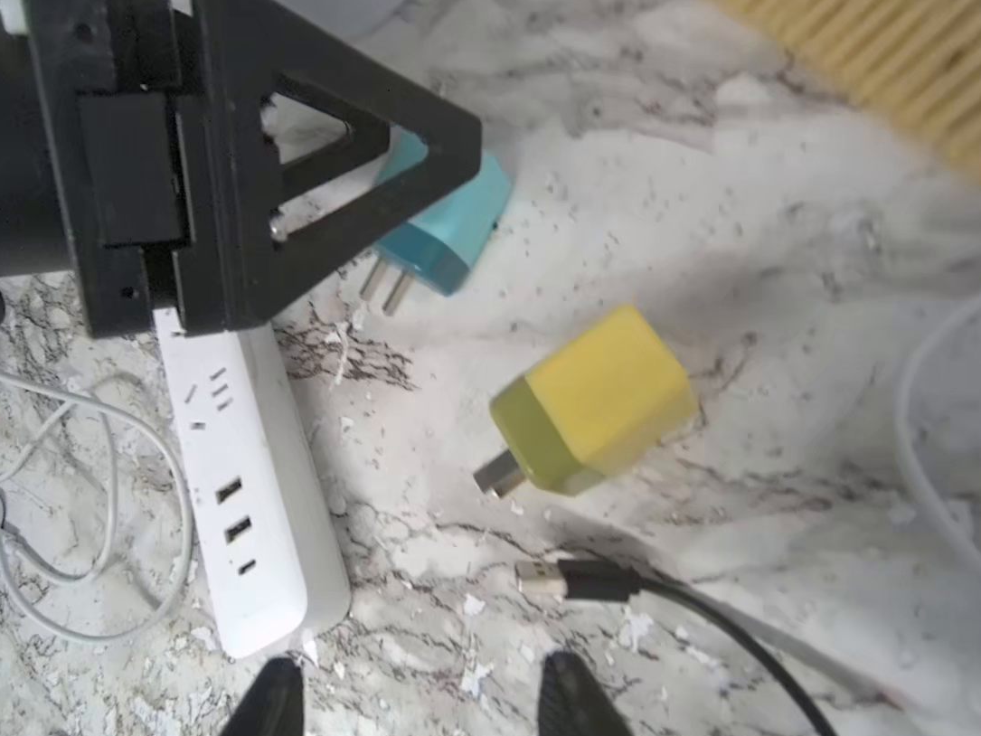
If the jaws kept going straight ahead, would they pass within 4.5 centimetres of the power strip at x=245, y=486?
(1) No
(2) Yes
(1) No
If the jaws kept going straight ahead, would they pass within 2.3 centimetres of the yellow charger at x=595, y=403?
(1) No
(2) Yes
(1) No
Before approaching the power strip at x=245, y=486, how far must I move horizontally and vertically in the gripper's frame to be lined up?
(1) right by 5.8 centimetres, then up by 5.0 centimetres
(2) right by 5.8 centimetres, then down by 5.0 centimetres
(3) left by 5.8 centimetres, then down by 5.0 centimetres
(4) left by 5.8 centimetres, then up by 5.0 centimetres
(3) left by 5.8 centimetres, then down by 5.0 centimetres
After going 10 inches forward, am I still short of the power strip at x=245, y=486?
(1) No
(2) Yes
(1) No
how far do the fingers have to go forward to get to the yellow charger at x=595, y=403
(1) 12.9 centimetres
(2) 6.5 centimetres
(2) 6.5 centimetres
